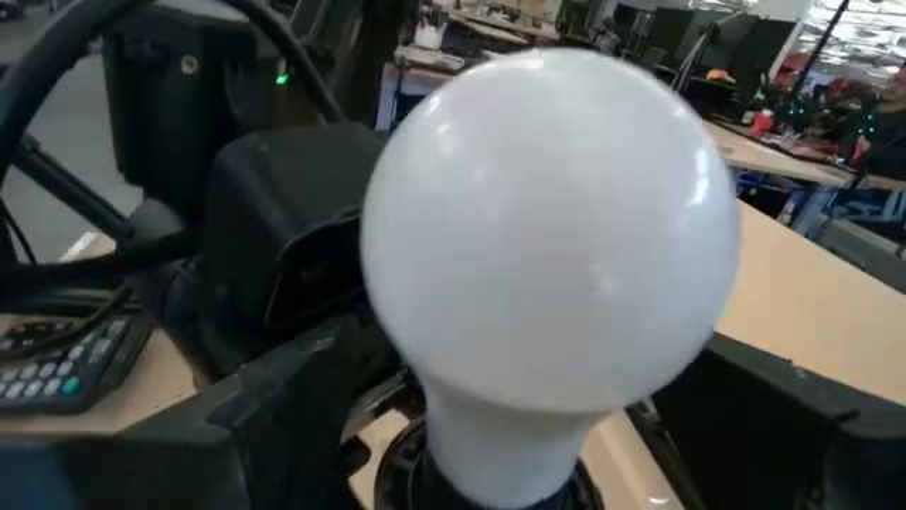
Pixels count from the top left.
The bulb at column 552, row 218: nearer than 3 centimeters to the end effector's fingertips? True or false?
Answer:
False
